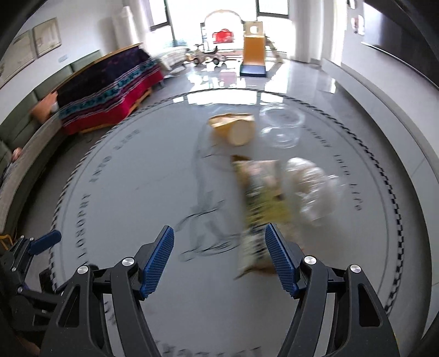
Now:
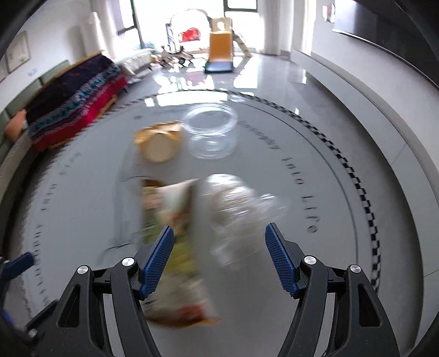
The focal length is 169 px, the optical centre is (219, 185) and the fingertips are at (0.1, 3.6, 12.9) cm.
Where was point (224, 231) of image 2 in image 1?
[307, 197]
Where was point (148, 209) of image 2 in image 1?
[252, 175]
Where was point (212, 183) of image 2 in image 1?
[295, 163]
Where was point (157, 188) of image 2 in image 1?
[252, 161]
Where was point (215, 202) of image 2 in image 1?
[300, 176]
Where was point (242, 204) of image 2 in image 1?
[320, 178]
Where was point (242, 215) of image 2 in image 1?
[321, 185]
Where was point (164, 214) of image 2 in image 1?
[269, 179]
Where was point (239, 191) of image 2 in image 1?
[317, 169]
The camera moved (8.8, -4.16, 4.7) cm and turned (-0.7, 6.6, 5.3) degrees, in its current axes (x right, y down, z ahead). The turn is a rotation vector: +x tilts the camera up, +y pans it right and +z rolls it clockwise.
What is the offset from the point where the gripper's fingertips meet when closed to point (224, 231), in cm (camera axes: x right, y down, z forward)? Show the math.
Match in image 1: (307, 197)
Lens distortion: too large to triangulate
Depth by eye ~ 16.3 cm
Right of the camera = (x - centre x) * depth / focal length = (224 - 219) * 16.3 / 169 = 0.5 cm
Down from the camera = (y - centre y) * depth / focal length = (231 - 185) * 16.3 / 169 = 4.4 cm
Offset = (right, down, depth) - fingertips = (0.5, 4.4, 16.3) - (0.1, 3.6, 12.9) = (0.4, 0.8, 3.4) cm
Would the fingertips close on that exact spot? no
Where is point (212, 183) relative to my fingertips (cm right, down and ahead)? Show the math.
Match in image 1: (295, 163)
Lens distortion: too large to triangulate
Depth by eye ~ 19.2 cm
Right of the camera = (x - centre x) * depth / focal length = (212 - 219) * 19.2 / 169 = -0.8 cm
Down from the camera = (y - centre y) * depth / focal length = (183 - 185) * 19.2 / 169 = -0.2 cm
Offset = (right, down, depth) - fingertips = (-0.8, -0.2, 19.2) - (0.1, 3.6, 12.9) = (-0.9, -3.8, 6.3) cm
Would the fingertips close on that exact spot? no
